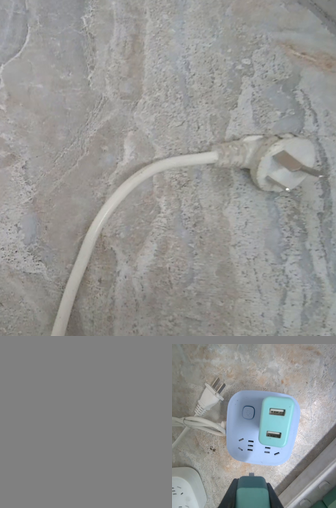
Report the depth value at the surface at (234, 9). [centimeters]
34.9 cm
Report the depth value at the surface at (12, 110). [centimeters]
26.2 cm
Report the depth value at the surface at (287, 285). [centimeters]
21.9 cm
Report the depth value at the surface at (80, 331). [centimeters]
18.4 cm
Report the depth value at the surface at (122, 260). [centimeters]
21.1 cm
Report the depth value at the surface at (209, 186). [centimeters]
24.8 cm
